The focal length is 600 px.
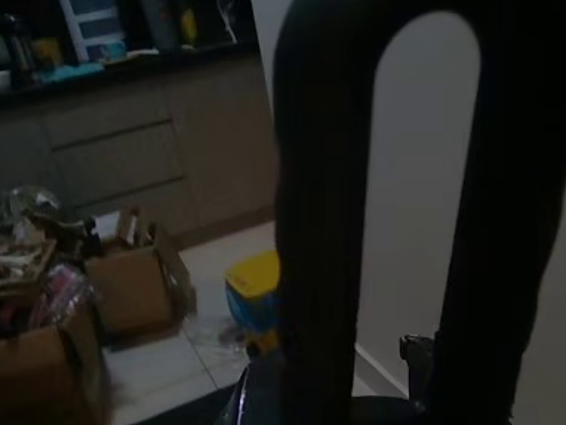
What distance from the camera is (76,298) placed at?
145.9 centimetres

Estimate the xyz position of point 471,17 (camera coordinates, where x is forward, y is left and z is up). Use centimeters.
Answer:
(5.8, -1.8, 1.9)

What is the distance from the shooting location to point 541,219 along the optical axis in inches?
2.59

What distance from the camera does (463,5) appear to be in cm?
5.6

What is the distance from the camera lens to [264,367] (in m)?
0.096

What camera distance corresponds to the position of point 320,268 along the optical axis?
6.4 centimetres

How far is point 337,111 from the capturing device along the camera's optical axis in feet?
0.189

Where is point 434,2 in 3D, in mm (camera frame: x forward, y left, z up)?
(55, -14, 19)

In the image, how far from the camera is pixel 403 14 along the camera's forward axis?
55 mm

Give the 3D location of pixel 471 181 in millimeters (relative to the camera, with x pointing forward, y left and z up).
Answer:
(69, -22, 4)

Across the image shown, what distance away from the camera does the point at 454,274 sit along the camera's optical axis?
0.071 metres

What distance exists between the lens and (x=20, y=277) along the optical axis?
1.431 metres
